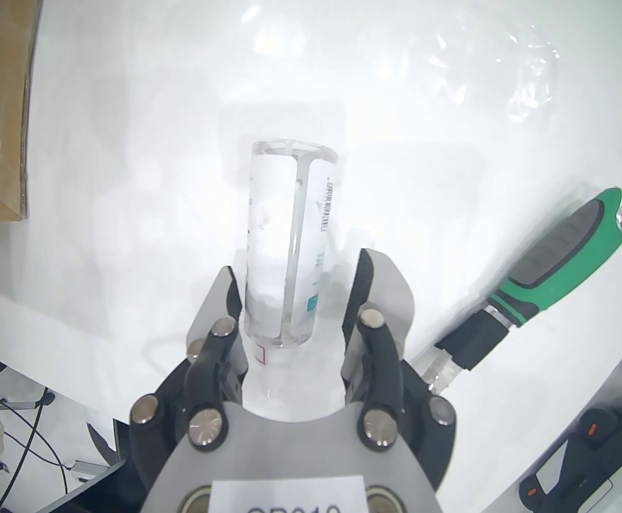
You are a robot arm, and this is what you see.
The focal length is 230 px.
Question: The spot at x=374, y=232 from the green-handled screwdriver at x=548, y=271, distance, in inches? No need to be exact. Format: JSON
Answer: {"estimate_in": 4}

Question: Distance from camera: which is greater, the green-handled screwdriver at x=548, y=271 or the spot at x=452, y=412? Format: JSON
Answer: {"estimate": "green-handled screwdriver at x=548, y=271"}

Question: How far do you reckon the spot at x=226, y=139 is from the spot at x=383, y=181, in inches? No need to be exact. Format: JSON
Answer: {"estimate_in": 4}

